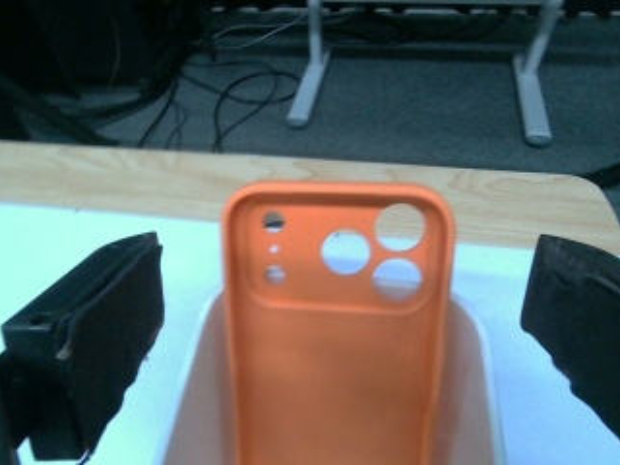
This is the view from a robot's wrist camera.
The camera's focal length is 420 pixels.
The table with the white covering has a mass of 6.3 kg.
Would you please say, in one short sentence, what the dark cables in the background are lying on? The dark cables are lying on the grey floor.
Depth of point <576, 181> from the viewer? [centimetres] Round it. 34 cm
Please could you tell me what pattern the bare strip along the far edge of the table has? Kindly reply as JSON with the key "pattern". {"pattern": "wood grain"}
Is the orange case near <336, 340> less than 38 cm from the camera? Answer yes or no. Yes
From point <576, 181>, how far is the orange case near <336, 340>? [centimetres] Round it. 29 cm
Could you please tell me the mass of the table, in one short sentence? The table has a mass of 6.3 kg.
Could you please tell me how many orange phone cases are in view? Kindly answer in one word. One
